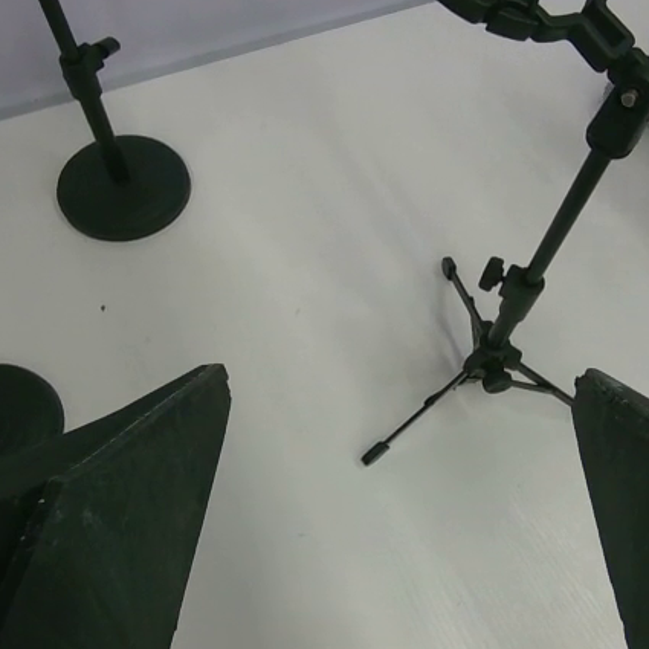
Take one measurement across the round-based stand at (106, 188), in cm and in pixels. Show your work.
Actual span ≈ 11.2 cm
Opposite edges: (58, 188), (190, 188)
Apparent span = 190 - 58 = 132 px
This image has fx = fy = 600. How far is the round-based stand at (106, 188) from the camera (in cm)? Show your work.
Distance from the camera = focal length * actual span / apparent span = 600 * 11.2 / 132 = 50.9 cm
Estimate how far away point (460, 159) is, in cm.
60.2
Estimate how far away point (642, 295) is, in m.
0.544
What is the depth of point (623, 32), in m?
0.217
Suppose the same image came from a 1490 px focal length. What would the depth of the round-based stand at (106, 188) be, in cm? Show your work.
Distance from the camera = focal length * actual span / apparent span = 1490 * 11.2 / 132 = 126.4 cm
